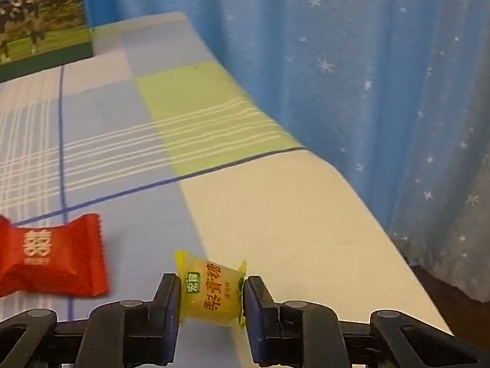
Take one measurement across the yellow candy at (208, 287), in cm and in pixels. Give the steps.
Actual span: about 2.1 cm
Opposite edges: (207, 321), (210, 261)
Span in the image = sqrt((210 - 207)^2 + (321 - 261)^2) = 60 px
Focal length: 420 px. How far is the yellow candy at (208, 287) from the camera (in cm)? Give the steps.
Depth = focal length * actual span / span in the image = 420 * 2.1 / 60 = 14.7 cm
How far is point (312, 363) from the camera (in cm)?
7.1
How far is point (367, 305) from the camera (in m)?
0.190
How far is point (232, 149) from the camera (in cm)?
29.6
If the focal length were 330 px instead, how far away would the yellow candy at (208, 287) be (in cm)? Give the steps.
Depth = focal length * actual span / span in the image = 330 * 2.1 / 60 = 11.6 cm
